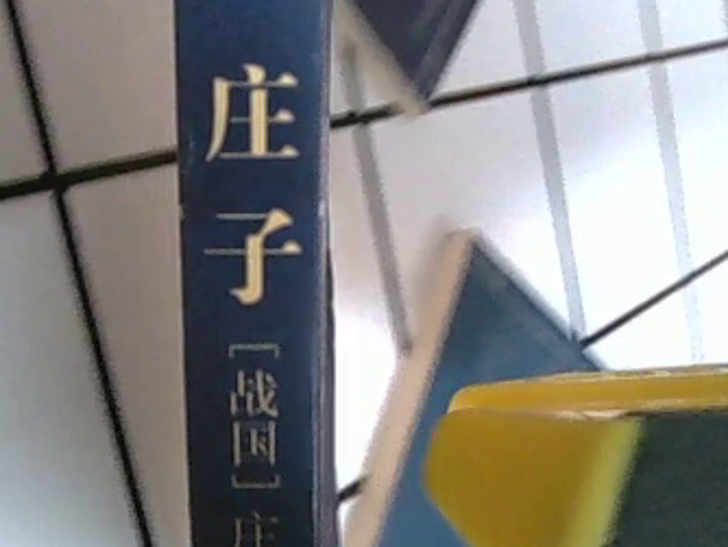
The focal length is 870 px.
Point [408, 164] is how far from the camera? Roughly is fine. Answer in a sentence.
By my estimate, point [408, 164] is 11 inches from the camera.
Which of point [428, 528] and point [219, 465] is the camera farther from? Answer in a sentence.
Depth comparison of point [428, 528] and point [219, 465]: the farther is point [428, 528].
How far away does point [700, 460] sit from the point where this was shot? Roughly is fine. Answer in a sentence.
The photo places point [700, 460] at a depth of 5 inches.
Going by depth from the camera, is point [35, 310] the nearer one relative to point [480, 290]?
yes
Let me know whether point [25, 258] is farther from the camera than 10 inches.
no
